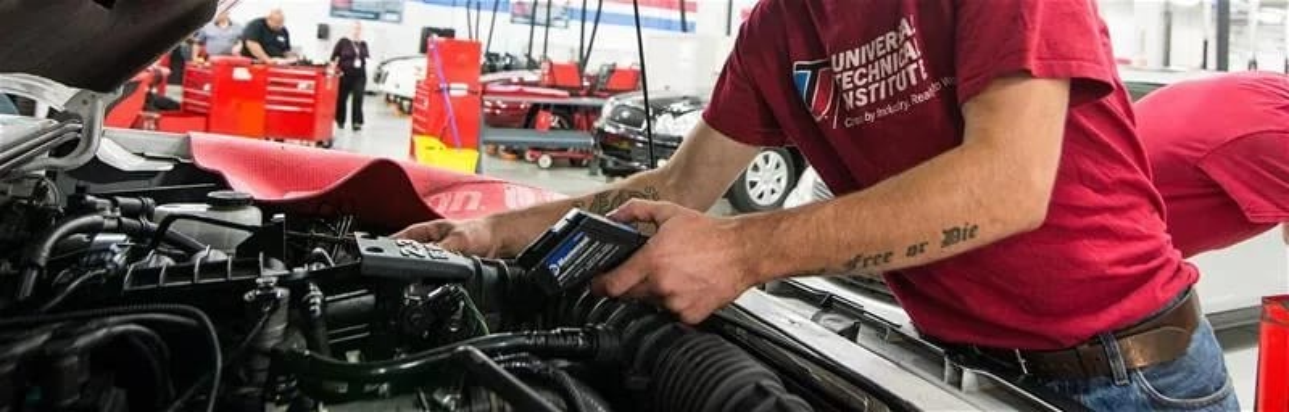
Edge to edge, how wide is the leather belt (millimeters)?
43 millimetres
What's the depth to the leather belt (millimeters)?
1231 millimetres
Distance, the leather belt at (1093, 353) to the diagnostic scanner tool at (579, 250) (millimeters)?
587 millimetres
